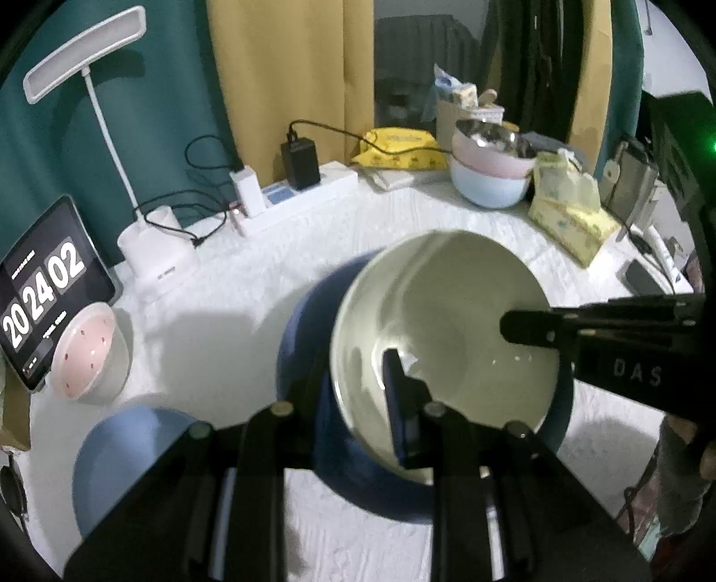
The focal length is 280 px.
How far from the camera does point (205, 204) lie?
0.364 meters

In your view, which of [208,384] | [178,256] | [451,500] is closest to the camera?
[451,500]

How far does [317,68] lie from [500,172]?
0.895ft

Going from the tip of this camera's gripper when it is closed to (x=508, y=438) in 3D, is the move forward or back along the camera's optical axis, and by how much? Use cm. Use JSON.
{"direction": "back", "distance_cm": 6.7}

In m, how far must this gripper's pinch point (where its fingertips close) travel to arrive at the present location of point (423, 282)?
0.061

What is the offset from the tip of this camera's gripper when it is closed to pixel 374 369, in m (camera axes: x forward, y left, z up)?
(0.025, -0.011, -0.013)

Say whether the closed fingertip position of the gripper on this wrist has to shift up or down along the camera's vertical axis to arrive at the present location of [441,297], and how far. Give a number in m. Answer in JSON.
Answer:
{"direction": "up", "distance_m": 0.029}

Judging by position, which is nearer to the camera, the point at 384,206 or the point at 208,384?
the point at 208,384

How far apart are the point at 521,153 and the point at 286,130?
1.082 ft

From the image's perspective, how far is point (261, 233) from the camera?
0.347 m

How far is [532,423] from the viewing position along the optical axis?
0.327ft

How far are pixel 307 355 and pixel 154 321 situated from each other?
0.244 m

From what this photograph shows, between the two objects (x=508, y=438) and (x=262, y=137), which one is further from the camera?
(x=262, y=137)

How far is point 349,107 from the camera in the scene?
355 millimetres

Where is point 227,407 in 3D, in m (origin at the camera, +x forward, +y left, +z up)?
(0.197, 0.108, -0.100)

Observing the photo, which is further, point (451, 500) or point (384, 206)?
point (384, 206)

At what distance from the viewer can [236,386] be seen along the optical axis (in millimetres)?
210

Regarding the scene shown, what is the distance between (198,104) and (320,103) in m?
0.178

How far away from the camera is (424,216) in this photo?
0.346 metres

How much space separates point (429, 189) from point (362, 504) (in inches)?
15.83

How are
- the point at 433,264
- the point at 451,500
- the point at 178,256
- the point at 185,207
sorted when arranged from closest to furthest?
1. the point at 451,500
2. the point at 433,264
3. the point at 178,256
4. the point at 185,207

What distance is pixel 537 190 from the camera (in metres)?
0.277

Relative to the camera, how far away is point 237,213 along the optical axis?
347 millimetres

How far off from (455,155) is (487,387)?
291mm

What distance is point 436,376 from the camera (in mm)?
160

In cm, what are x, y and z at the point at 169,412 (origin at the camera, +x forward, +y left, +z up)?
(15.7, 14.2, -9.4)

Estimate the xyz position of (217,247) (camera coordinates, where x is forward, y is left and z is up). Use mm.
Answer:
(336, 187, 55)
